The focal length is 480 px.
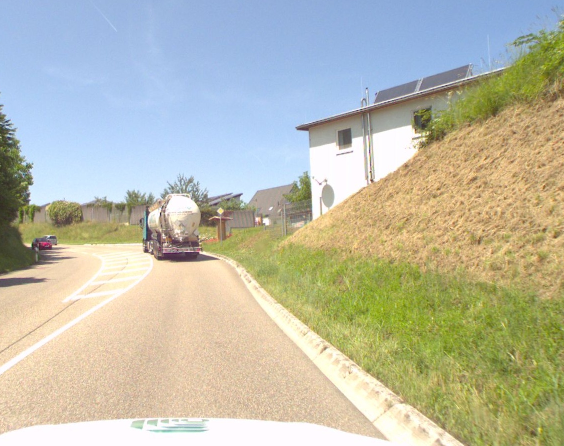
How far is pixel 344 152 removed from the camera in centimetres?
2560

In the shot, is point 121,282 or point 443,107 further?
point 121,282

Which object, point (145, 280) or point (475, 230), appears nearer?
point (475, 230)

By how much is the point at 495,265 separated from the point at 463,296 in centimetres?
70

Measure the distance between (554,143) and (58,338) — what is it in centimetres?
841

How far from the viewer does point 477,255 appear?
7.77 meters

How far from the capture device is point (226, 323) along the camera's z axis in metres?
8.63

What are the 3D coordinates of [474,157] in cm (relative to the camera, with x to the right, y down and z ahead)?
(362, -128, 1100)

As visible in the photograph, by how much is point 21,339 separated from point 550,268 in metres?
7.00

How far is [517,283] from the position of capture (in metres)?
6.17

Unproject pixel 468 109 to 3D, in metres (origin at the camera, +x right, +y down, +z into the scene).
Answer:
(4.20, -2.68, 13.20)

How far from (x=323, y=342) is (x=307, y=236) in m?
11.4

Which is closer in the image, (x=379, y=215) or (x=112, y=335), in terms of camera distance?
(x=112, y=335)

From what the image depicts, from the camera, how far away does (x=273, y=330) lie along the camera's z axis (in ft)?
27.1

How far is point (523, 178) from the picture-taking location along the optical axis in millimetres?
8650

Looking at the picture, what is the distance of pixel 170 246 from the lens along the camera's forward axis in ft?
88.0

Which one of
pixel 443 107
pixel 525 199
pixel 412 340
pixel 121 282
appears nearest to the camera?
pixel 412 340

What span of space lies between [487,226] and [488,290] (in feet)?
6.14

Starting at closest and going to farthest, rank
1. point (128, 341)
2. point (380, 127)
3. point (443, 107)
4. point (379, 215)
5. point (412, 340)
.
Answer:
1. point (412, 340)
2. point (128, 341)
3. point (379, 215)
4. point (443, 107)
5. point (380, 127)

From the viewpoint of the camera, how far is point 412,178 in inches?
516

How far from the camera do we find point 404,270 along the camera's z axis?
894cm

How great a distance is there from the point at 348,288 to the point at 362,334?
294 centimetres

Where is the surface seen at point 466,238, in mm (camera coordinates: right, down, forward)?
(2680, 249, 8452)
